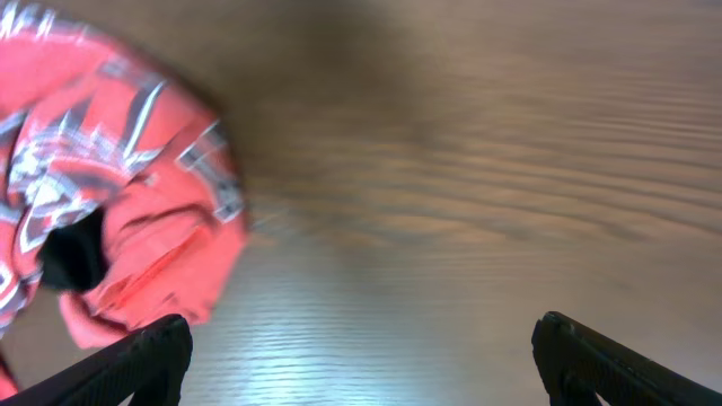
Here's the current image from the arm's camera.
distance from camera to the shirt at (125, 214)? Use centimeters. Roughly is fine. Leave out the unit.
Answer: 19
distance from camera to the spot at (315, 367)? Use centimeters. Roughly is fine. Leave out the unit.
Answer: 24
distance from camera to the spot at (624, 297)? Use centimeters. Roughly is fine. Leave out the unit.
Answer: 28
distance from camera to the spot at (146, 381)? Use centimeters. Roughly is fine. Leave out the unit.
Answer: 8
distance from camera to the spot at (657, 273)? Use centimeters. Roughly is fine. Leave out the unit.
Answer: 28
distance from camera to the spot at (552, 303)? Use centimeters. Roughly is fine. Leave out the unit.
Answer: 27
